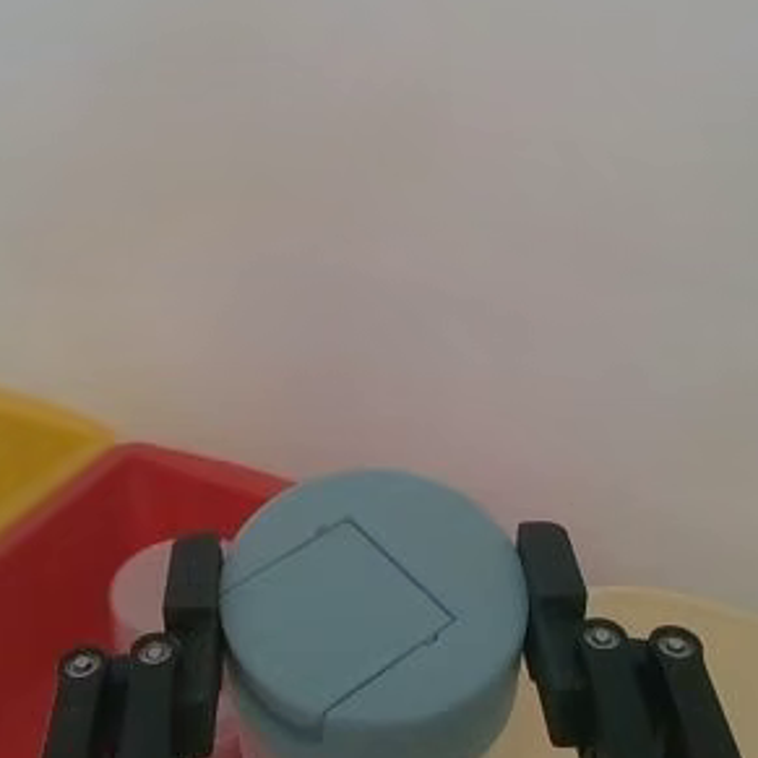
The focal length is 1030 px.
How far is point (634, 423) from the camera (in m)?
0.393
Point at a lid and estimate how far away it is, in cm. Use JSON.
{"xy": [371, 595], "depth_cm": 16.1}
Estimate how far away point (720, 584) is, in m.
0.398
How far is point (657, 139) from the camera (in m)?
0.343
